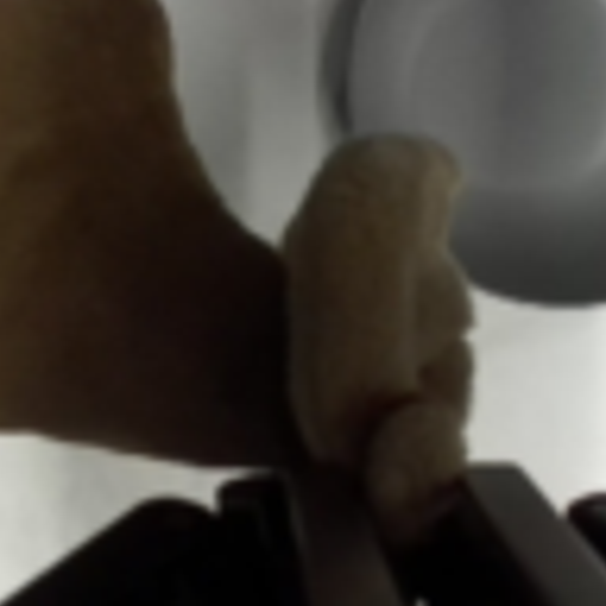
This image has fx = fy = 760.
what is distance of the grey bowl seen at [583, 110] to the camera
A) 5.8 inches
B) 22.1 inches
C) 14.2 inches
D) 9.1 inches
C
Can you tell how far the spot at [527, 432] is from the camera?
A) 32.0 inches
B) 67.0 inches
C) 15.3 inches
C
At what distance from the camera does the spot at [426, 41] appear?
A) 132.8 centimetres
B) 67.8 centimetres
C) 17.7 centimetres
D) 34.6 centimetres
D
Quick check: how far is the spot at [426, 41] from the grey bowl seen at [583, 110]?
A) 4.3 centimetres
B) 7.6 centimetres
B
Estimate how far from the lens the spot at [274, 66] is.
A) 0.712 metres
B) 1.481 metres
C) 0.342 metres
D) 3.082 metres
C
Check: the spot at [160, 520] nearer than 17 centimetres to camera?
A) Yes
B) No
A
